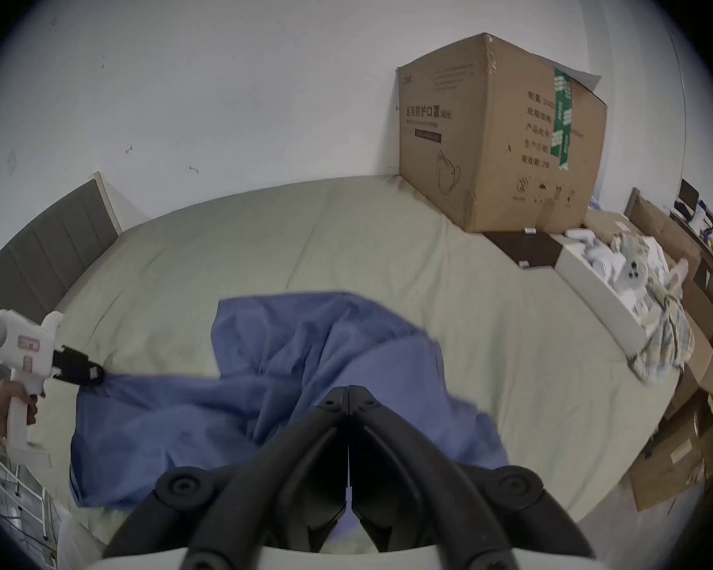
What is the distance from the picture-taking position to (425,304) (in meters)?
0.36

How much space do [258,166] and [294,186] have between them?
0.637 feet

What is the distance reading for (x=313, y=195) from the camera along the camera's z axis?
79.3 centimetres

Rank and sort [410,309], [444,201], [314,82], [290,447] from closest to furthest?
1. [290,447]
2. [410,309]
3. [444,201]
4. [314,82]

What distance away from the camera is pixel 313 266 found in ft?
1.47

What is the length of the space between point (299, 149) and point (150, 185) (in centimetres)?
76.0

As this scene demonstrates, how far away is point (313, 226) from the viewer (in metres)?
0.58

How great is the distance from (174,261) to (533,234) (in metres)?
0.99

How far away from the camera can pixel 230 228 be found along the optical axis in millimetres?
622

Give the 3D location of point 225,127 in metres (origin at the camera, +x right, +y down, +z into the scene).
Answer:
(-0.536, -0.663, 0.746)

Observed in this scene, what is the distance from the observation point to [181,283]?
0.42 m

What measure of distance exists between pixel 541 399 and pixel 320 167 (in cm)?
105.5

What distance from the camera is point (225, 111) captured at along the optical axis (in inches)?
27.73

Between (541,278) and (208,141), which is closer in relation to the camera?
(541,278)

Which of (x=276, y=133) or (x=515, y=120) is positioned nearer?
(x=515, y=120)

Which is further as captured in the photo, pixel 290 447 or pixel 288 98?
pixel 288 98

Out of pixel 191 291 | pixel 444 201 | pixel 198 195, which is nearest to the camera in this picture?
pixel 191 291

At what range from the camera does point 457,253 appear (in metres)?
0.47

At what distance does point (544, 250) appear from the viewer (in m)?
0.49

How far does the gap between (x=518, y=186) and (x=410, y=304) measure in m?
0.45

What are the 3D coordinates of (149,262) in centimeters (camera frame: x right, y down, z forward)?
(-59.8, -7.0, 51.6)

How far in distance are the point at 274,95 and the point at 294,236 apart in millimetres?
686

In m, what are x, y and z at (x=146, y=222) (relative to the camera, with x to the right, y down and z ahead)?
(-1.084, -0.338, 0.882)
